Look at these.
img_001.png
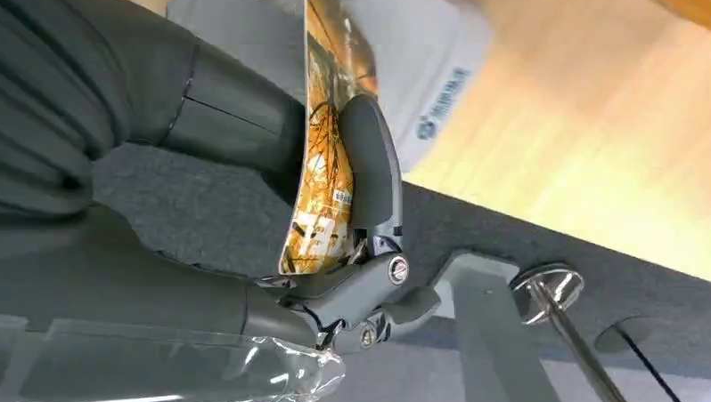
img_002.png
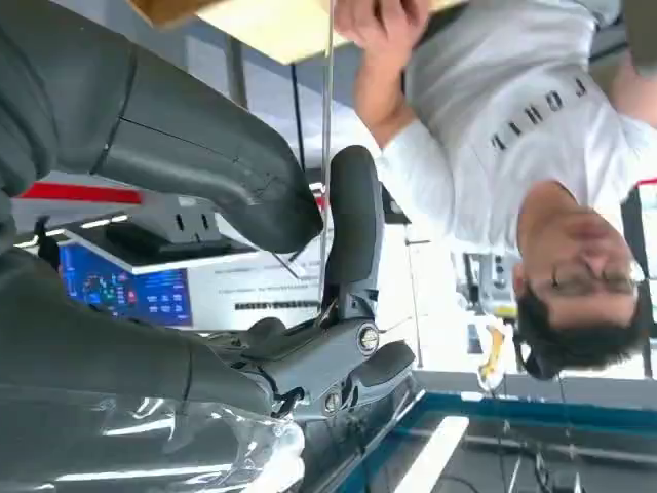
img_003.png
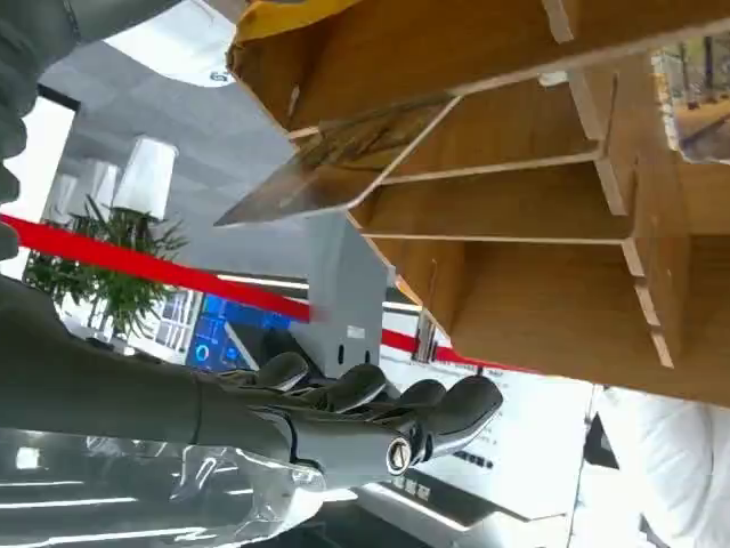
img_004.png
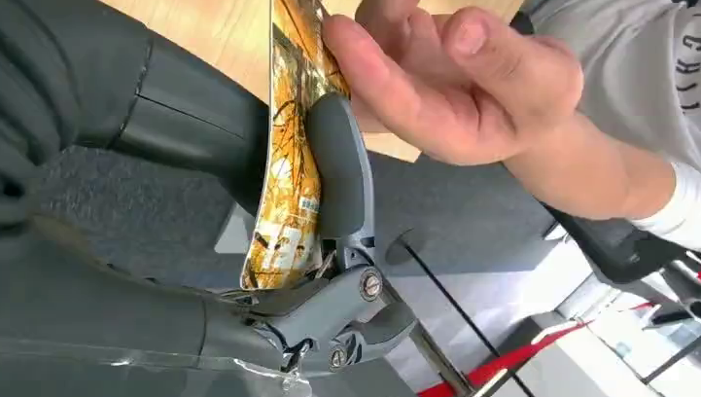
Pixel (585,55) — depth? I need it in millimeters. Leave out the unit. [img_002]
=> 863
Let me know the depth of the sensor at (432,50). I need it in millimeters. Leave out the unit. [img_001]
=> 164
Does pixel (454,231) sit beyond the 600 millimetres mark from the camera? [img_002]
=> yes
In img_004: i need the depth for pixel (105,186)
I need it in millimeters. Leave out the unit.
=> 1236
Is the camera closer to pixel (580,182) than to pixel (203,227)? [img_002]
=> yes
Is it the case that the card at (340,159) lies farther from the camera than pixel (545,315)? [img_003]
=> no
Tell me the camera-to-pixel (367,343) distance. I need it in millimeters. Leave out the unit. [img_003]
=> 1413
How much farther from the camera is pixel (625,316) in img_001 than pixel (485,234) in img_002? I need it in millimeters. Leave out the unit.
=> 1122
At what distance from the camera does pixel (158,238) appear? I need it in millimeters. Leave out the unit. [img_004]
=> 1490
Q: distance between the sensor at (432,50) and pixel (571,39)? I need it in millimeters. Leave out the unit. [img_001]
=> 88
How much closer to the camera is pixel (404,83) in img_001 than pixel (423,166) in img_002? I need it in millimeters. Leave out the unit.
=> 668
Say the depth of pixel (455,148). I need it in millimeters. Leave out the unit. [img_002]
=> 840
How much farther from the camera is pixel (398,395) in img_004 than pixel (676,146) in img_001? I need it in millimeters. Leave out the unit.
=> 944
